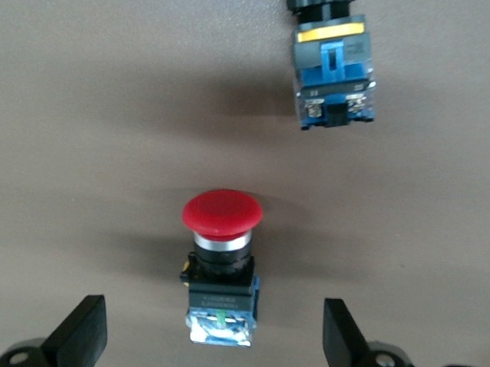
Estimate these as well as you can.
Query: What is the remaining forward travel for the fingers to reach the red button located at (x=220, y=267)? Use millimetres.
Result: 16 millimetres
